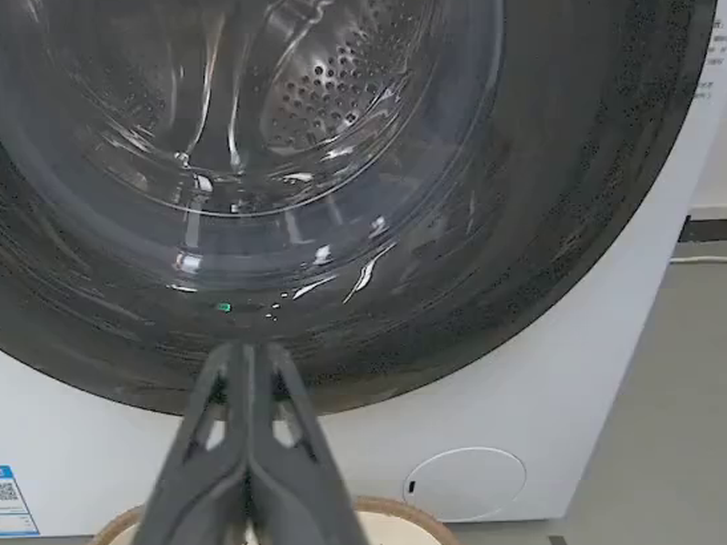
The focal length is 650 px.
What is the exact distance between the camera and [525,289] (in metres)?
0.431

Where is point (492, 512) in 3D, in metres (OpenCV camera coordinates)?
(0.124, 0.236, 0.642)

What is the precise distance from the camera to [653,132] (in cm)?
38.3

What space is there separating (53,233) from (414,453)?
0.354 m

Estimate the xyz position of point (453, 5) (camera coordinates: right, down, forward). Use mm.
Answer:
(51, -155, 403)

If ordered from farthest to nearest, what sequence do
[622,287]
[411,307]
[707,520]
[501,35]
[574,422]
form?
[707,520]
[574,422]
[622,287]
[411,307]
[501,35]

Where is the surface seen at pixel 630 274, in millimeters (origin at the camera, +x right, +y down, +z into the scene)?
(187, 3, 493)

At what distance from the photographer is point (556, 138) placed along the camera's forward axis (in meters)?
0.388

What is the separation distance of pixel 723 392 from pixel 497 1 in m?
0.690

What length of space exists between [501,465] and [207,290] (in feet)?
1.060

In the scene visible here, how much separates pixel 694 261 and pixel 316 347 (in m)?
0.885

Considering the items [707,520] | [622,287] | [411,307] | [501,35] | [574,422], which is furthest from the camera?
[707,520]

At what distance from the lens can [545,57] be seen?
369 mm

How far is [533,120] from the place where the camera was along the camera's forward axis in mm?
383

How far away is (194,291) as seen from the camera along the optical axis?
1.454 feet

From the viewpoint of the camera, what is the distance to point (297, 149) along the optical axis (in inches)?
17.57

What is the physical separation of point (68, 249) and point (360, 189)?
20.2cm

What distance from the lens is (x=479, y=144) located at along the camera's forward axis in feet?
1.365

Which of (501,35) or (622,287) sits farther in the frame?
(622,287)

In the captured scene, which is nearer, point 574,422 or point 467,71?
point 467,71

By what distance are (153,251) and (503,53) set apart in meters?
0.261

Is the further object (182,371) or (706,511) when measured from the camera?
(706,511)

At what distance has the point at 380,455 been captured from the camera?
0.572 meters
